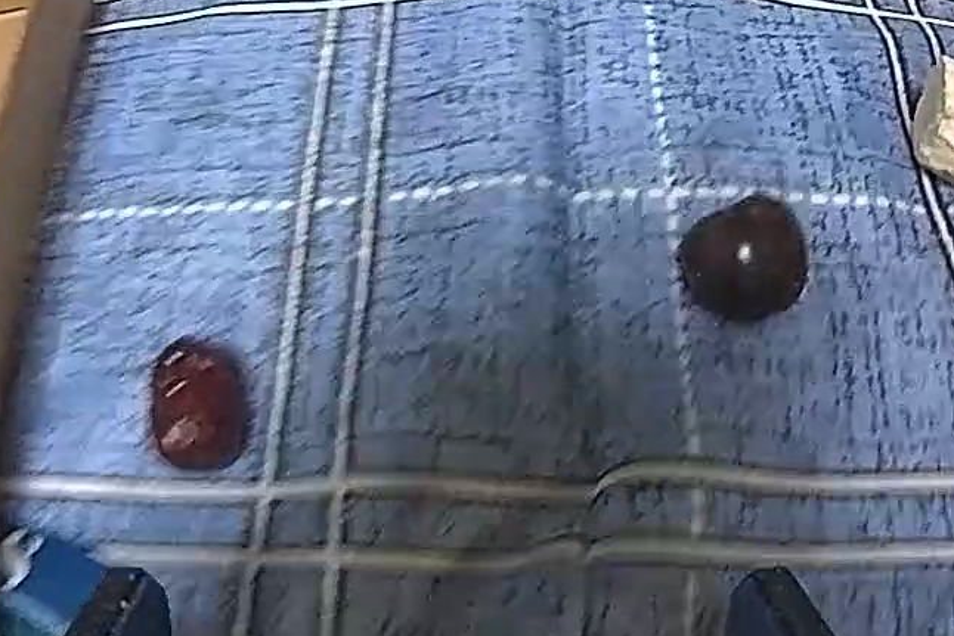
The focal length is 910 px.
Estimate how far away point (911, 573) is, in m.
0.16
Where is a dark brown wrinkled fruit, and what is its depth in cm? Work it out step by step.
Location: (197, 378)
Opposite edges: (151, 404), (245, 404)
Size in the image = 245 - 151 = 94 px
True size ≈ 1.9 cm
Depth = focal length * true size / size in the image = 910 * 1.9 / 94 = 18.4 cm
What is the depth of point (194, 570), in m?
0.17
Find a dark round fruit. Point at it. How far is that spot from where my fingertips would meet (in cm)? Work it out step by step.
Where the fingertips would meet: pixel (449, 572), depth ≈ 13.1 cm
Dark round fruit: pixel (746, 253), depth ≈ 17.5 cm
Forward = object depth - fingertip depth = 17.5 - 13.1 = 4.4 cm
Right of the fingertips ≈ 5.9 cm
Down from the fingertips ≈ -5.1 cm
Straight-line distance = sqrt(forward^2 + right^2 + down^2) = sqrt(4.4^2 + 5.9^2 + (-5.1)^2) = 9.0 cm
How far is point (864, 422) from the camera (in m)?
0.17
